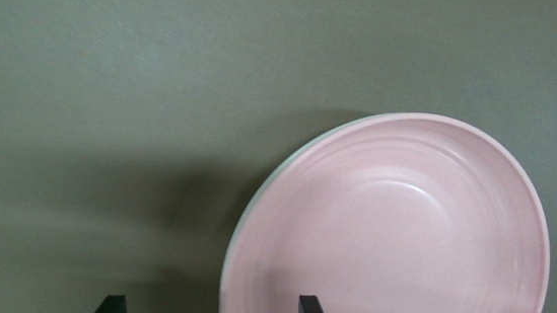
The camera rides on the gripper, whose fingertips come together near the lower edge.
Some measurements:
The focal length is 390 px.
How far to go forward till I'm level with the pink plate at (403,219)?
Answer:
7.0 centimetres
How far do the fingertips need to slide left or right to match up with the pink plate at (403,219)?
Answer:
10.9 centimetres right
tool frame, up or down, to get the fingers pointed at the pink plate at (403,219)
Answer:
up
